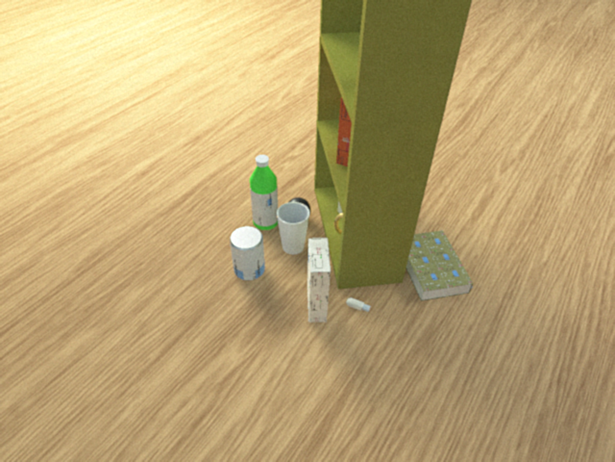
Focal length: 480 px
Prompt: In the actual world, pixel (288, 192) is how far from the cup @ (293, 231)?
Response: My estimate is 25.7 cm.

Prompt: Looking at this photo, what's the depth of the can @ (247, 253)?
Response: About 105.2 cm from the camera.

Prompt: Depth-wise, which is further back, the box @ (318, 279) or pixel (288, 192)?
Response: pixel (288, 192)

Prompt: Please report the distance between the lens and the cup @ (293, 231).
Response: Somewhere near 111.4 cm.

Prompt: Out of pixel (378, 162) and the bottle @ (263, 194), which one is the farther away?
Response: The bottle @ (263, 194) is farther.

